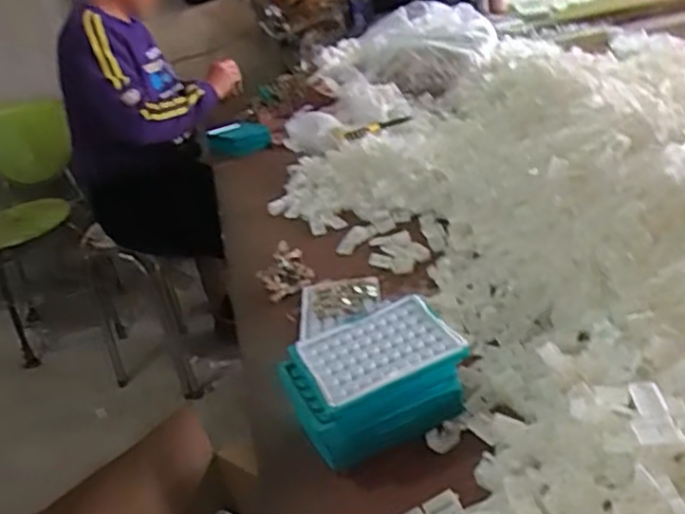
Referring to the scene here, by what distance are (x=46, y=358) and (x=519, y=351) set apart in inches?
90.34

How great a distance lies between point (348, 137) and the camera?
1.347 metres

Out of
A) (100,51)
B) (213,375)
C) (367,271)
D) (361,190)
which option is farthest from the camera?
(213,375)

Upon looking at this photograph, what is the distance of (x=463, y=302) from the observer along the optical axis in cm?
78.5

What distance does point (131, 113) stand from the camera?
1640 millimetres

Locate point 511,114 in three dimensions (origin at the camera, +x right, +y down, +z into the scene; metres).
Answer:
(0.298, -0.251, 1.224)

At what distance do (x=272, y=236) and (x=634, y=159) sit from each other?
544mm

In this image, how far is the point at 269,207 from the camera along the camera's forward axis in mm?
1179

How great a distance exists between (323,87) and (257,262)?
2.442ft

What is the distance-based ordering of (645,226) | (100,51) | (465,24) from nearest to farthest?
(645,226) < (100,51) < (465,24)

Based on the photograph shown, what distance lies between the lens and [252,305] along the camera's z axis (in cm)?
92.4

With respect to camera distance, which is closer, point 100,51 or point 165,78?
point 100,51

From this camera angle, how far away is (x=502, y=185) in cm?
97.8

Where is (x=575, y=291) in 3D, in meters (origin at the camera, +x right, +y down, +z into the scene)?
(0.239, 0.035, 0.712)

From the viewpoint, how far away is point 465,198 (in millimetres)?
1032

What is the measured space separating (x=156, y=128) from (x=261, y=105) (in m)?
0.275

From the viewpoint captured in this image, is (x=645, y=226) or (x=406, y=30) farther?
(x=406, y=30)

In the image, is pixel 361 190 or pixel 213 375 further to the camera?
pixel 213 375

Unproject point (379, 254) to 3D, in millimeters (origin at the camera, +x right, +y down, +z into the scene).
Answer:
(51, -3, 953)

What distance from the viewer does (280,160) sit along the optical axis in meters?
1.469

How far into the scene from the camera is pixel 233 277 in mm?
1025

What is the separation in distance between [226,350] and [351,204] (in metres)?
1.236

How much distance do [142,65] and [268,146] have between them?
520mm
